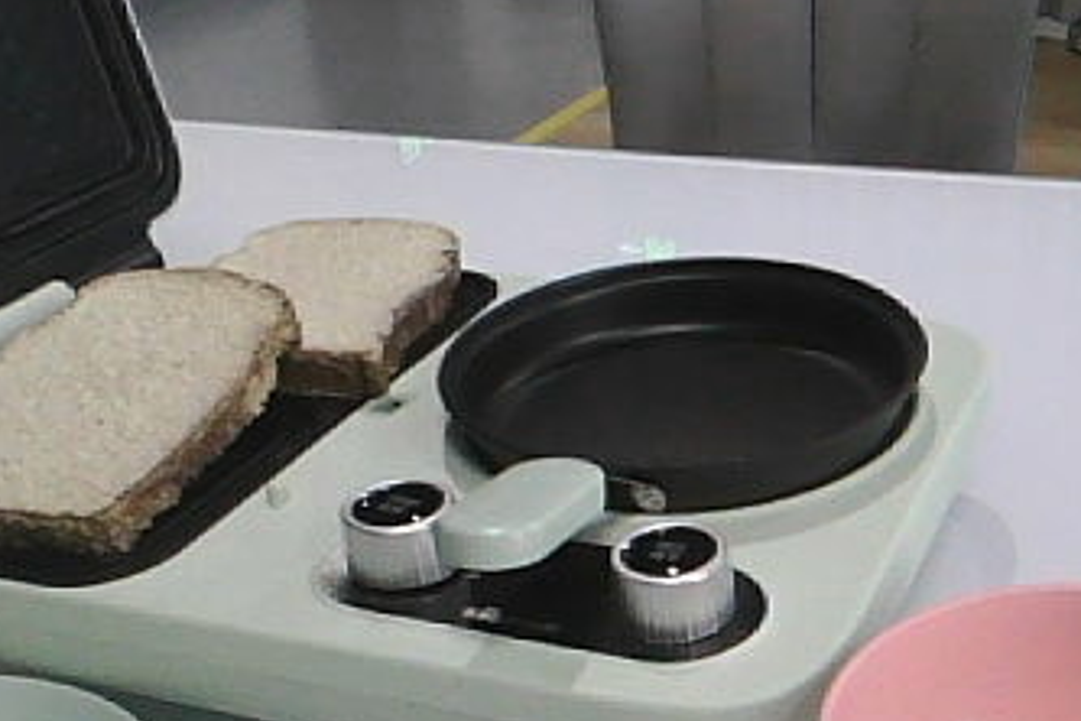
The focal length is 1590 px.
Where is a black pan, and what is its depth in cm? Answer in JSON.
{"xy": [722, 381], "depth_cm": 57.0}
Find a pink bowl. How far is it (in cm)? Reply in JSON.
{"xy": [994, 690], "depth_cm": 43.5}
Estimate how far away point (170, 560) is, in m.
0.476
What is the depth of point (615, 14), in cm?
170.3
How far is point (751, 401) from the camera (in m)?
0.556
